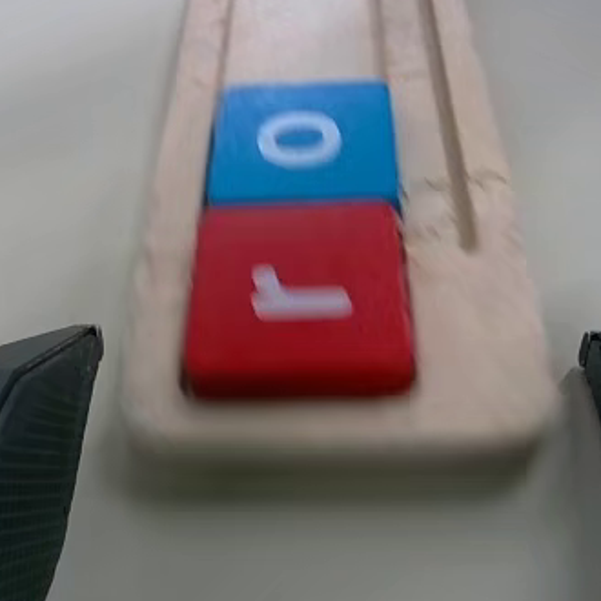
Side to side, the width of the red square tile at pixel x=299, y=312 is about 28 millimeters.
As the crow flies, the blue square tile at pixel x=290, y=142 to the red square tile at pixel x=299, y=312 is 33 millimeters.
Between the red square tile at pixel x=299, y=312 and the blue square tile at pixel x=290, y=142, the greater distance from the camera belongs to the blue square tile.
